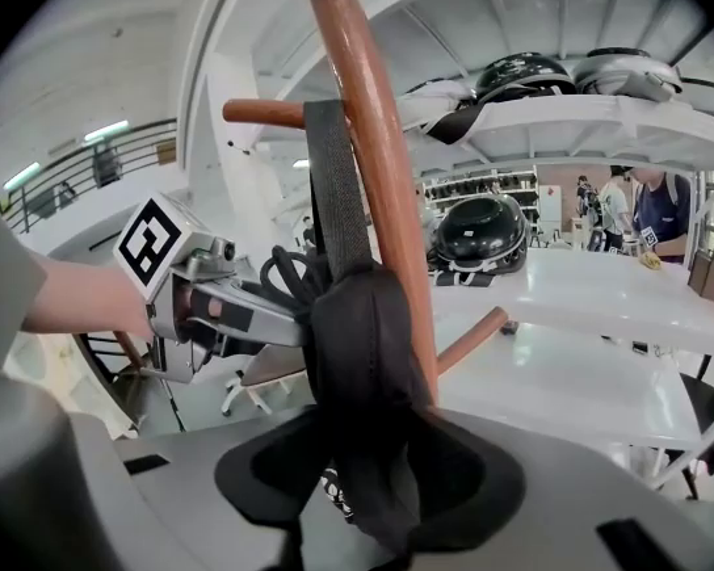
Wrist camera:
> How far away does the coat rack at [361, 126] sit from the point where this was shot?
Roughly 104 mm.
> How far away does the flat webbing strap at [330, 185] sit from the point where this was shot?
Roughly 108 mm.
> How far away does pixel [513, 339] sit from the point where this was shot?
Roughly 795 mm.
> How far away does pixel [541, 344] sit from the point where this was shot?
Roughly 691 mm.
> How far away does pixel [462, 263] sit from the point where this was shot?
Roughly 556 mm.
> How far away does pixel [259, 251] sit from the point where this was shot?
Roughly 1121 mm.
